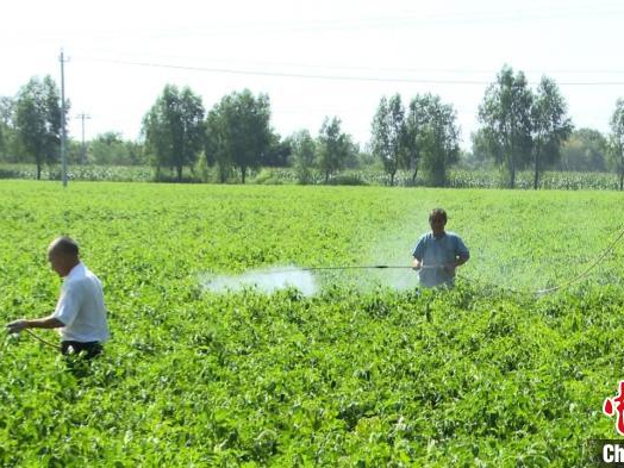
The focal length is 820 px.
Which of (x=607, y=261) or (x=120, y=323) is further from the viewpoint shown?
(x=607, y=261)

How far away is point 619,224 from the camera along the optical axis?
2698 cm

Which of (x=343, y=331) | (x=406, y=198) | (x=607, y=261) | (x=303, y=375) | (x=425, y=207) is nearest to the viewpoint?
(x=303, y=375)

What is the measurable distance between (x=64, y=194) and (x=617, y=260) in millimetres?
33527

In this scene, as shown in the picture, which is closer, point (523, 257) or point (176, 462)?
point (176, 462)

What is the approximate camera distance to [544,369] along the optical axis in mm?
7300

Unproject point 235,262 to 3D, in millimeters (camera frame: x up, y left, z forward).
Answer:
(-581, 1558, 16699)

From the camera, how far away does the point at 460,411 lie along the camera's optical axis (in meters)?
6.24

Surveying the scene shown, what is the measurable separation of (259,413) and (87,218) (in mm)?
23790

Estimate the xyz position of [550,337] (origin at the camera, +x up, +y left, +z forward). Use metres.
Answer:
(-1.12, -2.58, 8.77)

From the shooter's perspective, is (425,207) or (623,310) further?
(425,207)

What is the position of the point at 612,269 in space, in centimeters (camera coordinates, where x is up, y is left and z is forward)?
(-72, -606, 1631)

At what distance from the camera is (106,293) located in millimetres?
11717

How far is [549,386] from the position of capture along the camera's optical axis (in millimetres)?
6718

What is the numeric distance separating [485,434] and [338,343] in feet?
9.22

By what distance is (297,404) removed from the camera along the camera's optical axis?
251 inches

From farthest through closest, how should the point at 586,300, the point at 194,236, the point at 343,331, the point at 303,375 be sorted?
the point at 194,236 → the point at 586,300 → the point at 343,331 → the point at 303,375

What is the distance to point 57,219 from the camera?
27283 millimetres

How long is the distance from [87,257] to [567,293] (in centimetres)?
943

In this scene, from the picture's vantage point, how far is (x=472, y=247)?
20.1 m

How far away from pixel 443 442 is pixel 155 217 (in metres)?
25.0

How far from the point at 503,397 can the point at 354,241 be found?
1524cm

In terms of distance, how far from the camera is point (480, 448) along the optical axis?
5459 millimetres
